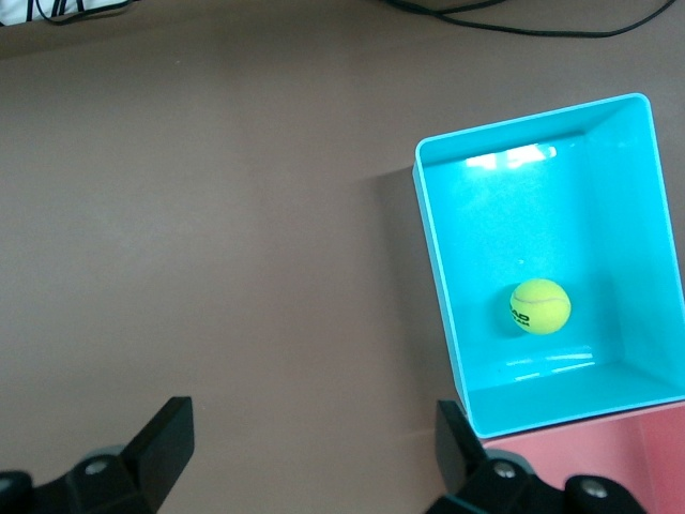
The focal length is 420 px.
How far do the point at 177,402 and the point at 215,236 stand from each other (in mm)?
409

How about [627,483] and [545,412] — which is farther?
[627,483]

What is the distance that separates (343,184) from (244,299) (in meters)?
0.193

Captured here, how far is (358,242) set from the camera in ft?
1.723

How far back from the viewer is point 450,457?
0.127 meters

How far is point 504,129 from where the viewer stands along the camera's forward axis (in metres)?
0.429

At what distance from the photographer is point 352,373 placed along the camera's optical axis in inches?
20.95

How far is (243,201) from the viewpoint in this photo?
0.526m

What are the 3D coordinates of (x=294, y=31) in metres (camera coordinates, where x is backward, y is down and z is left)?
(-0.516, -0.285, 0.063)

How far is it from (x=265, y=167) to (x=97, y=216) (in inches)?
8.98

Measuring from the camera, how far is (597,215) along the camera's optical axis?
0.516 metres

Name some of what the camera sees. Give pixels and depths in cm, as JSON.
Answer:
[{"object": "yellow-green tennis ball", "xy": [541, 306], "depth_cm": 46.1}, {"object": "blue bin", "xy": [444, 301], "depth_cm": 43.8}, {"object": "pink bin", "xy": [599, 462], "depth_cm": 52.7}]

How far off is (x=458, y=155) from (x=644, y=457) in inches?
17.81

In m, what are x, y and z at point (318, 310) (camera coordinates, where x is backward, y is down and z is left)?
(-0.530, 0.065, 0.034)

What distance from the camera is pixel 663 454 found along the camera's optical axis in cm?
50.1

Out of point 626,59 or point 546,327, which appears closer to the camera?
point 546,327

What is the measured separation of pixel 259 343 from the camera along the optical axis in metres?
0.533
